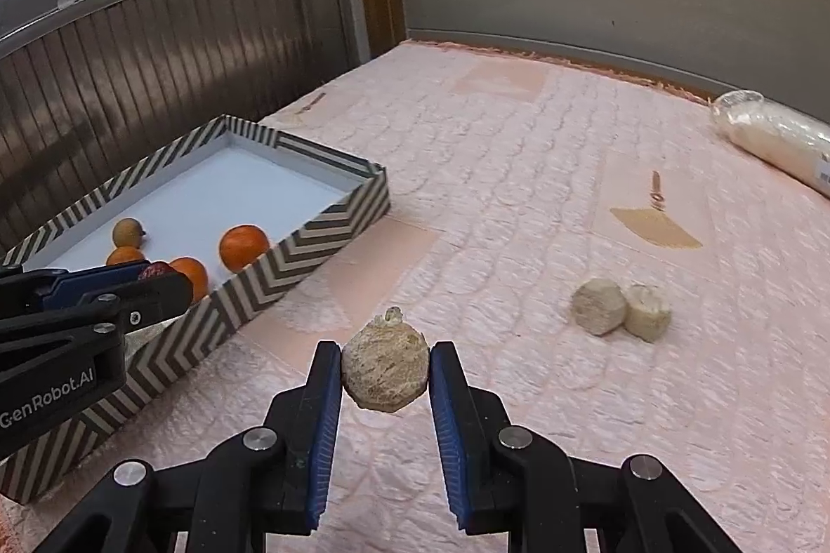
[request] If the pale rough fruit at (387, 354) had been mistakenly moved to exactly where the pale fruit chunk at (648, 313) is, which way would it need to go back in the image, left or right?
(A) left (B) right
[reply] (A)
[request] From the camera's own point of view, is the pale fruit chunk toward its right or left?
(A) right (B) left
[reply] (A)
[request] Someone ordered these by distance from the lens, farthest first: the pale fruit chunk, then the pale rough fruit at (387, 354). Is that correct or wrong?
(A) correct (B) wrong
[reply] (A)
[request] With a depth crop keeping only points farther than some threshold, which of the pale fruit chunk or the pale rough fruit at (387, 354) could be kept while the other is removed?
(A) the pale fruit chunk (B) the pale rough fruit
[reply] (A)
